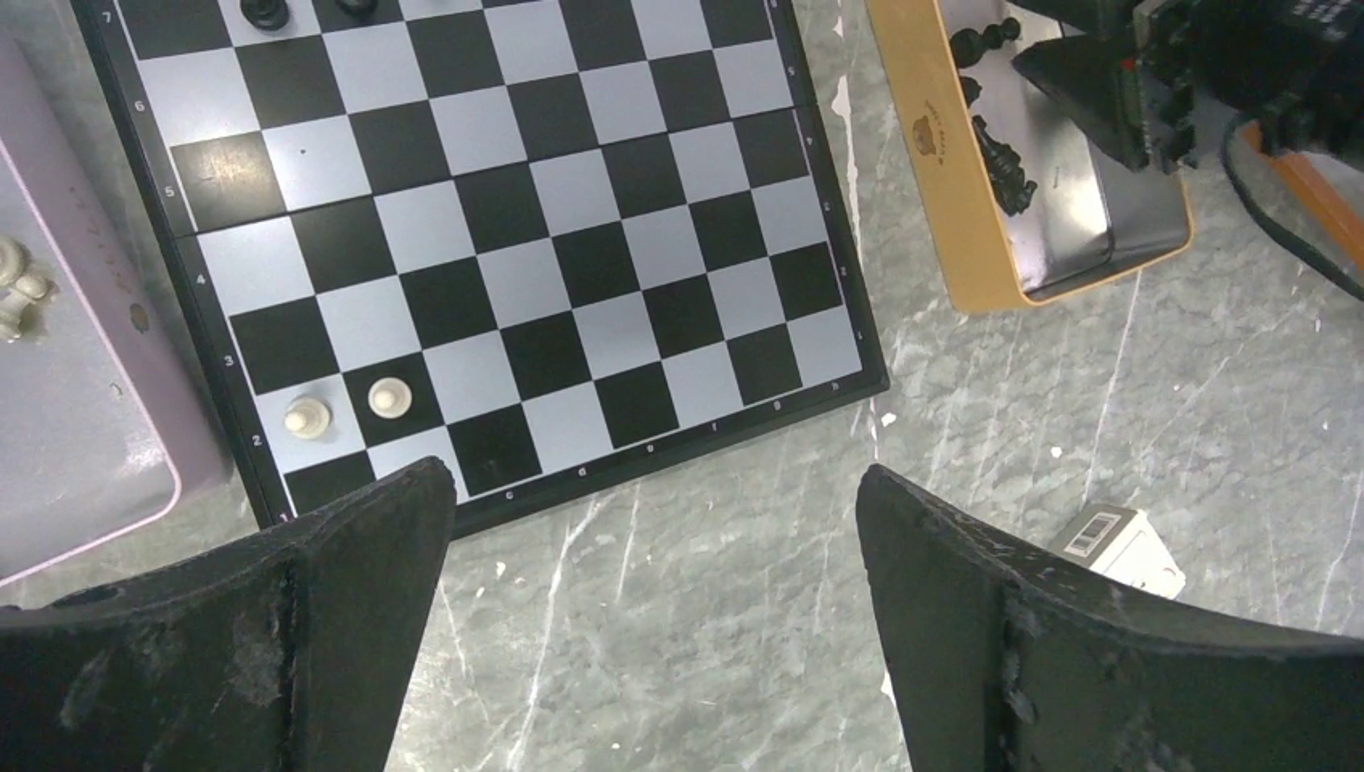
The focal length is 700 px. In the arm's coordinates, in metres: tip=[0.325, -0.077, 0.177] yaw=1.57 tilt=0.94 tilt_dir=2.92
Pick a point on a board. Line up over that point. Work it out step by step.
Board: pixel (494, 200)
Spot straight below the gripper: (563, 436)
Error right in the picture ≈ -0.030 m
Error up in the picture ≈ 0.098 m
Picture right, in the arm's axes = (cos(yaw), sin(yaw)) = (cos(1.57), sin(1.57)) = (0.001, 1.000)
Picture up, in the arm's axes = (-sin(yaw), cos(yaw)) = (-1.000, 0.001)
Move = error right * picture right + error up * picture up = -0.030 * (0.001, 1.000) + 0.098 * (-1.000, 0.001) = (-0.098, -0.030) m
New position = tip + move = (0.325, -0.077) + (-0.098, -0.030) = (0.227, -0.107) m
Distance to move = sqrt((-0.098)^2 + (-0.030)^2) = 0.102 m
Lined up to begin with (within 0.02 m)? 0.102 >= 0.02, so no
